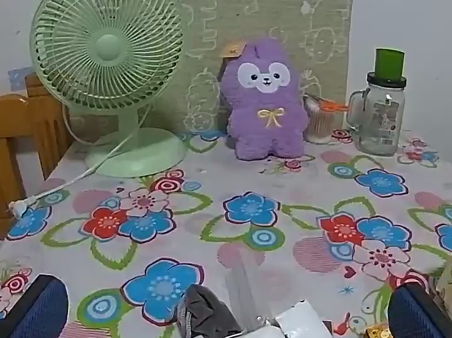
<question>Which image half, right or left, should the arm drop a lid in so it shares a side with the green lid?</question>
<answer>right</answer>
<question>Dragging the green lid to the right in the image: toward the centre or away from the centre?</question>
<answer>away from the centre</answer>
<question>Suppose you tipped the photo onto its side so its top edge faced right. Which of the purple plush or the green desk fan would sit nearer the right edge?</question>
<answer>the green desk fan</answer>
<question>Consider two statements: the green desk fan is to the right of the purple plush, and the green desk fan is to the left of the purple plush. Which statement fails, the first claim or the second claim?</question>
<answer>the first claim</answer>
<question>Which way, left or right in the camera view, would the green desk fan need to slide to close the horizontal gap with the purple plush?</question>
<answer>right</answer>
